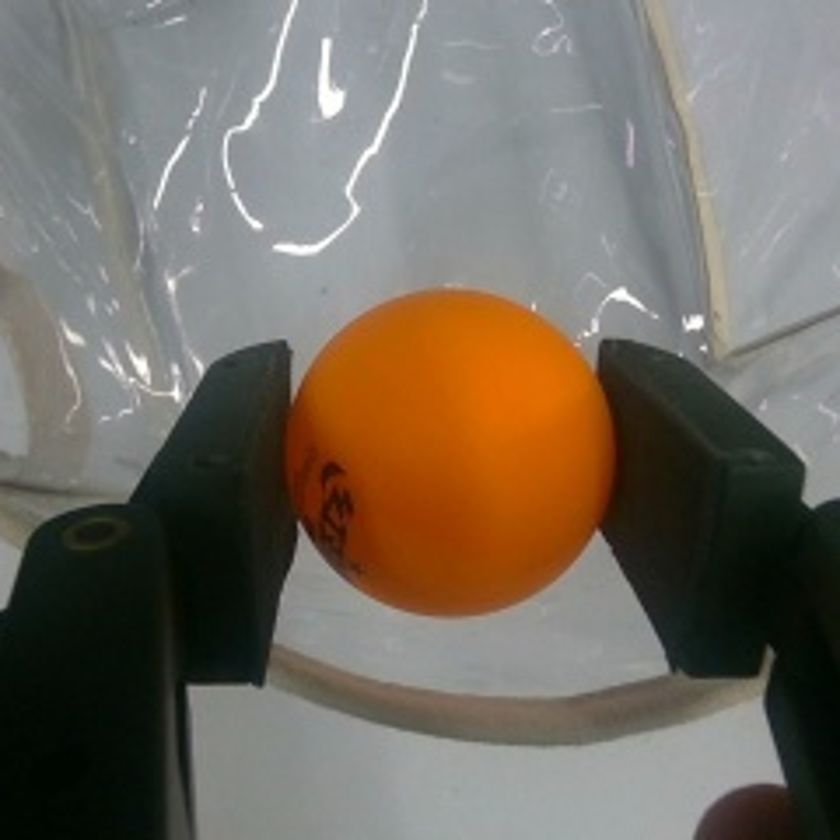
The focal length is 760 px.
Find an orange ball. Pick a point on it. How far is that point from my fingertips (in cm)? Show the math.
Where the fingertips would meet: pixel (450, 464), depth ≈ 11.2 cm
Orange ball: pixel (425, 488), depth ≈ 8.2 cm
Forward = object depth − fingertip depth = 8.2 − 11.2 = -3.0 cm
Right of the fingertips ≈ -0.5 cm
Down from the fingertips ≈ 0.1 cm
Total distance = √(forward² + right² + down²) = √((-3.0)² + (-0.5)² + 0.1²) = 3.0 cm
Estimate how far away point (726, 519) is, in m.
0.075
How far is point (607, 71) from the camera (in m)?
0.312
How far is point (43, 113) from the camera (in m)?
0.309
